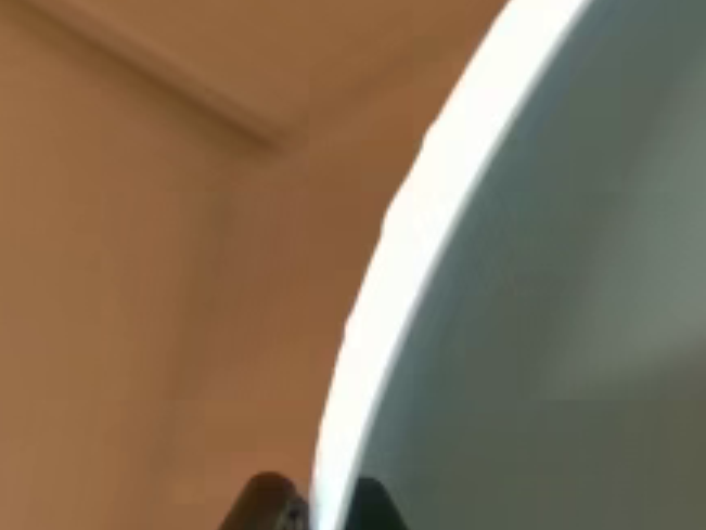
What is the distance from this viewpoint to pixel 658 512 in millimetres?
127

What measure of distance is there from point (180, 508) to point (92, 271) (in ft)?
0.66

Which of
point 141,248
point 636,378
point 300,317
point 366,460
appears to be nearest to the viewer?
point 366,460

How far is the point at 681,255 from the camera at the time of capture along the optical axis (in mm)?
118

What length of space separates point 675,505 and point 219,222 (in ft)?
2.71

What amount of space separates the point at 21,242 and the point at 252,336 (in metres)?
0.19

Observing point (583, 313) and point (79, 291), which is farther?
point (79, 291)

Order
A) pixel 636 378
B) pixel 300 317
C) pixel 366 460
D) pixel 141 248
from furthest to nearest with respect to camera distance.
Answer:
pixel 141 248 > pixel 300 317 > pixel 636 378 > pixel 366 460

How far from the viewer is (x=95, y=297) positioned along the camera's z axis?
33.21 inches

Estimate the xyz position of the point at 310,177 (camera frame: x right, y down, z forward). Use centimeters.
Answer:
(-3.4, -7.1, 83.9)

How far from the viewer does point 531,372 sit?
0.373 ft

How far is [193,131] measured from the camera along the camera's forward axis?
932mm

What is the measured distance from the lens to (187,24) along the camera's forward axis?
2.613 feet

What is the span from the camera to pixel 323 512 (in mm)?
87

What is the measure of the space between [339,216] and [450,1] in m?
0.17

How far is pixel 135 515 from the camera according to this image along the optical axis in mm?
831

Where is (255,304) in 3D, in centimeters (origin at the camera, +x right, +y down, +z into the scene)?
(-7.6, 2.9, 82.4)

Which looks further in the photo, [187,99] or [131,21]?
[187,99]

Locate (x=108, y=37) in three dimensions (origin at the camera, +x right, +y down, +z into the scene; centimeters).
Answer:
(-19.8, -18.4, 83.6)

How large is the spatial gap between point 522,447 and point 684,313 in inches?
0.96

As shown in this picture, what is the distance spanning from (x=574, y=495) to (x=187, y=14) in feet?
2.35

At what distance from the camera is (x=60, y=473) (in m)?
0.80
